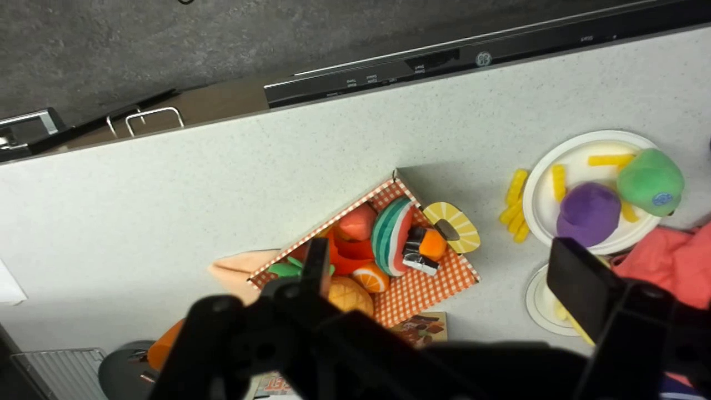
Depth-wise, which is further back, the green toy seen at column 651, row 183 or the checkered basket?
A: the green toy B: the checkered basket
B: the checkered basket

Depth-wise, which is further back, the purple toy seen at column 589, row 215 or the orange slice seen at column 371, row 278?
A: the purple toy B: the orange slice
B: the orange slice

Is the watermelon slice seen at column 389, row 233 more than 7.9 cm wide, edge to edge?
A: Yes B: No
B: No

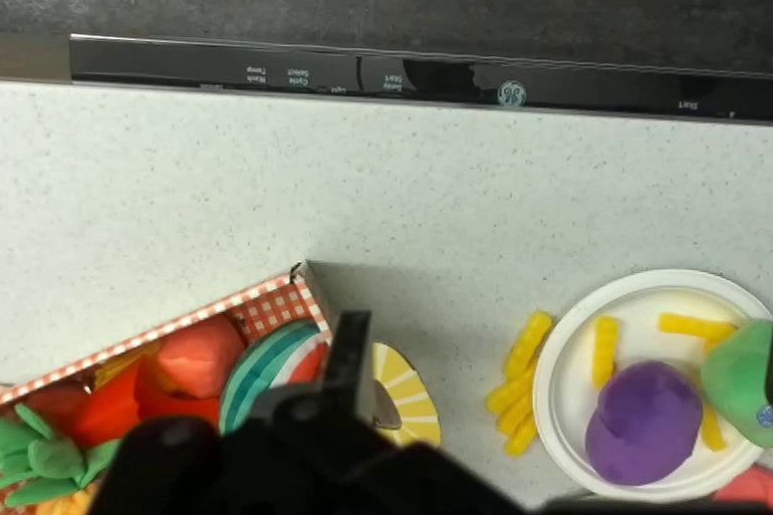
Is the purple toy seen at column 641, row 425 more than 3 cm wide, edge to edge?
A: No B: Yes
B: Yes

